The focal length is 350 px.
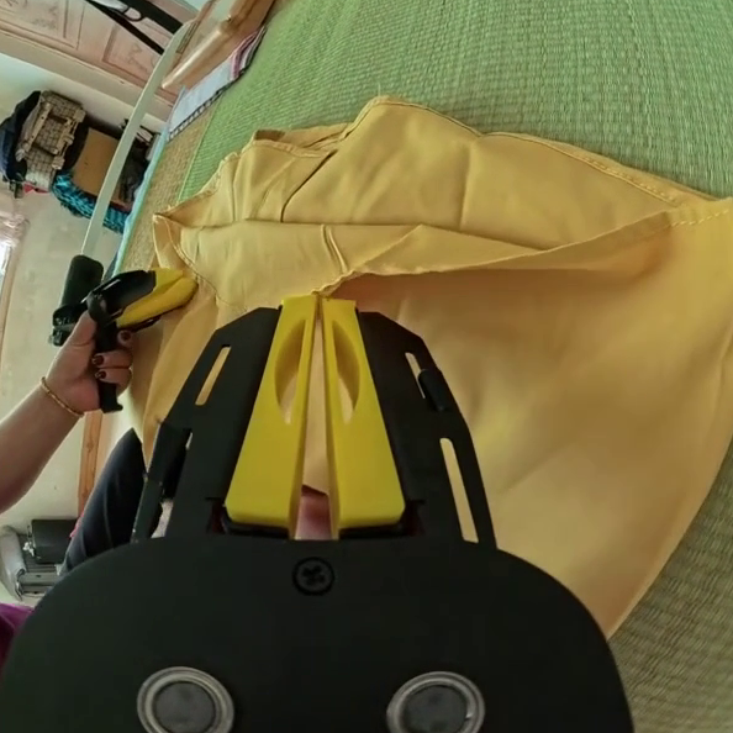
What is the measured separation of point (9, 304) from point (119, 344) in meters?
3.11

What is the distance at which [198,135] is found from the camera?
0.54 meters

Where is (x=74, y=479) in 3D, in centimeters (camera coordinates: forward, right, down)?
(270.2, -294.1, 131.2)

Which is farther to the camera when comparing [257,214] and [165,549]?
[257,214]

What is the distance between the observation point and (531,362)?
164 mm

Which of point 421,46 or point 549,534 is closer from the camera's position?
point 549,534

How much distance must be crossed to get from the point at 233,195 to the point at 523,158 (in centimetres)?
28.7

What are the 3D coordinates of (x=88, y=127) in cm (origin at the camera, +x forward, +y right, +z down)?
(138.5, -176.8, -149.1)

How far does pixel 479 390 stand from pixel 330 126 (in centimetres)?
29.6

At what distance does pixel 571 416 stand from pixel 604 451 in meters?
0.02

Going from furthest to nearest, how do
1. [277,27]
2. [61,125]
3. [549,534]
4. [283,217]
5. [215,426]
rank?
[61,125] > [277,27] > [283,217] > [549,534] > [215,426]

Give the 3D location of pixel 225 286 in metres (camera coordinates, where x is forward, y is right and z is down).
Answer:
(0.321, -0.142, -0.078)

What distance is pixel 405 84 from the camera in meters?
0.24

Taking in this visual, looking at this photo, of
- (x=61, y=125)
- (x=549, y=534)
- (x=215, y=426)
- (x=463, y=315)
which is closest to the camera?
(x=215, y=426)

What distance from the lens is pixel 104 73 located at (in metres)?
1.08

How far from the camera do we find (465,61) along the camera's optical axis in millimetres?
206

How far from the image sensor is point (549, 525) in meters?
0.14

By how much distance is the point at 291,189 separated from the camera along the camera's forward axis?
0.26m

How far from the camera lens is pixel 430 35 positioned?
0.744ft

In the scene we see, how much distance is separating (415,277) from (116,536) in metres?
0.55

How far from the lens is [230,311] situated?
31.5cm

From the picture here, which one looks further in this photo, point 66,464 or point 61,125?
point 66,464

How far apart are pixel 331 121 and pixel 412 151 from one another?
0.16 m
